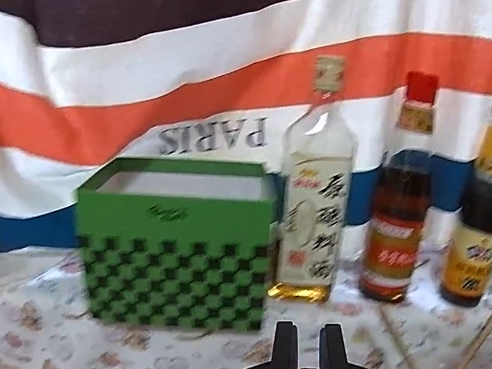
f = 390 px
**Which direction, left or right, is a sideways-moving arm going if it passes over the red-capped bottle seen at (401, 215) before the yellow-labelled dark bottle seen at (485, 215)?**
Right

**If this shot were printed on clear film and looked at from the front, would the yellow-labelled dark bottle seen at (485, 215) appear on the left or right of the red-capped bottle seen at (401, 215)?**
Right

